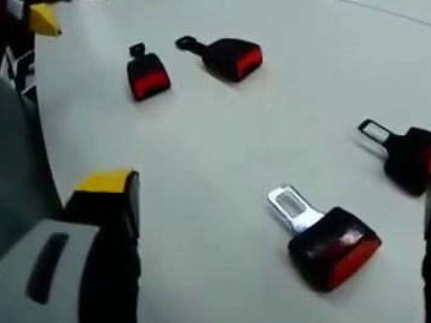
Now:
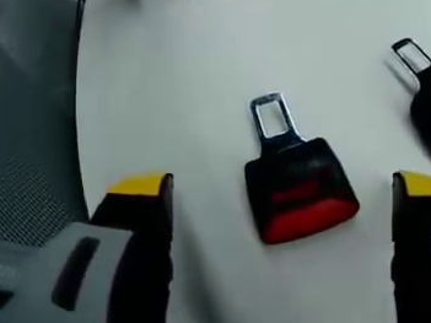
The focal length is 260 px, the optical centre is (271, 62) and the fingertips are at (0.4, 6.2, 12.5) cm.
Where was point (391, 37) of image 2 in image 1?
[352, 120]
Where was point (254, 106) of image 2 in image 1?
[271, 197]
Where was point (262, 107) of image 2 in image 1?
[277, 197]
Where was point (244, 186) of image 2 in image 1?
[290, 259]
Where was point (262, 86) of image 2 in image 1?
[269, 180]
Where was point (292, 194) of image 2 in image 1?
[334, 249]
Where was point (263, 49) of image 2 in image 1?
[254, 150]
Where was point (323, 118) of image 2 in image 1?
[325, 192]
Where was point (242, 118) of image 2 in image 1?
[263, 210]
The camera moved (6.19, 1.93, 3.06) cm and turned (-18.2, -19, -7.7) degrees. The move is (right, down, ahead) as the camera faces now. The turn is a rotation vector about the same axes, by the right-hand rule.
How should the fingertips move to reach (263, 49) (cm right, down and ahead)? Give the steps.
Match in image 1: (254, 150)
Lens distortion: small
Corrected for the turn = (254, 150) rotated by (18.2, 19, 7.7) degrees = (335, 68)
Disparity in x = 335 - 263 = 72 px
Pixels from centre = 335 - 271 = 64 px
Depth = (focal length × move right - pixels from centre × move ahead) / disparity = (260 × 6.19 - 64 × 3.06) / 72 = (1609.4 - 195.84) / 72 = 1413.56 / 72 = 19.6 cm
Right of the camera = (x - centre x) × depth / focal length = (263 - 271) × 19.6 / 260 = -0.6 cm
Down from the camera = (y - centre y) × depth / focal length = (49 - 62) × 19.6 / 260 = -1.0 cm
Offset = (right, down, depth) - fingertips = (-0.6, -1.0, 19.6) - (0.4, 6.2, 12.5) = (-1.0, -7.2, 7.1) cm
Between the fingers? no
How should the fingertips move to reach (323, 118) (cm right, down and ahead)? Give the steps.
Match in image 1: (325, 192)
Lens distortion: noticeable, but triangulation still works here
Corrected for the turn = (325, 192) rotated by (18.2, 19, 7.7) degrees = (400, 120)
Disparity in x = 400 - 323 = 77 px
Pixels from centre = 400 - 271 = 129 px
Depth = (focal length × move right - pixels from centre × move ahead) / disparity = (260 × 6.19 - 129 × 3.06) / 77 = (1609.4 - 394.74) / 77 = 1214.66 / 77 = 15.8 cm
Right of the camera = (x - centre x) × depth / focal length = (323 - 271) × 15.8 / 260 = 3.2 cm
Down from the camera = (y - centre y) × depth / focal length = (118 - 62) × 15.8 / 260 = 3.4 cm
Offset = (right, down, depth) - fingertips = (3.2, 3.4, 15.8) - (0.4, 6.2, 12.5) = (2.8, -2.8, 3.3) cm
Between the fingers? no
